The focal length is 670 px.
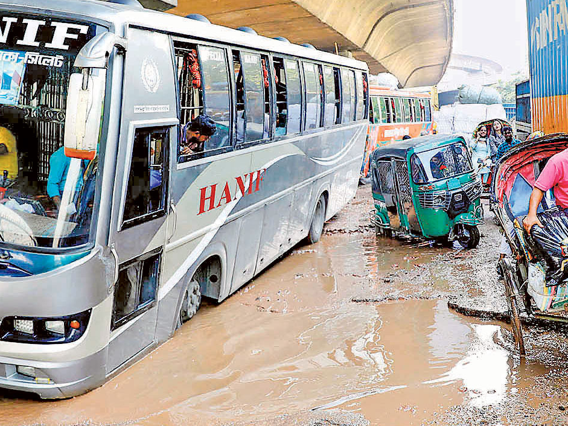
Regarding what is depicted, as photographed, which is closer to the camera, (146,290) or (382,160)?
(146,290)

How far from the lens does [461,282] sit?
852 cm

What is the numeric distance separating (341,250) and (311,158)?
1717 millimetres

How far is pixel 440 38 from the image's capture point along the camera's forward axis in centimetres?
3185

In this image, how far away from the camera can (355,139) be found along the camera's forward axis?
1304 centimetres

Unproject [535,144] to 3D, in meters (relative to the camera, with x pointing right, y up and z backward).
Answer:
(2.26, 0.62, -6.27)

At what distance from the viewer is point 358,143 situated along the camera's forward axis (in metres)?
13.3

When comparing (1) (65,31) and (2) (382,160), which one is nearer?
(1) (65,31)

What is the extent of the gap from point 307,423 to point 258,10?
1242 cm

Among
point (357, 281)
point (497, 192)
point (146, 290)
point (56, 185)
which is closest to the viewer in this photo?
point (56, 185)

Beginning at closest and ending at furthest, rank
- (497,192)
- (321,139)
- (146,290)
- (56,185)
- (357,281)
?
(56,185) → (146,290) → (497,192) → (357,281) → (321,139)

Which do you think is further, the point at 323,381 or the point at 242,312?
the point at 242,312

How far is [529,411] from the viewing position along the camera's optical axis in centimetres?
484

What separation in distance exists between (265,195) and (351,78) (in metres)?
5.16

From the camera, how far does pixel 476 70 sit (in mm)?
73320

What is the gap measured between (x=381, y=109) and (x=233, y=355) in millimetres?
16463

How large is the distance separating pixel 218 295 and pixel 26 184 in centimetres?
302

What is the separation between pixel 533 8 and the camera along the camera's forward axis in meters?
12.1

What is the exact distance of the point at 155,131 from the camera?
5.17 m

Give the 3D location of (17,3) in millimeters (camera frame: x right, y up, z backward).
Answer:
(-1849, 1456, -4535)

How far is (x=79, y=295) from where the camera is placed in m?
4.41

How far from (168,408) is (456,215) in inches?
260

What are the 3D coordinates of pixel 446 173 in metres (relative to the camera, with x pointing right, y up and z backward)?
(2.39, 0.58, -10.16)
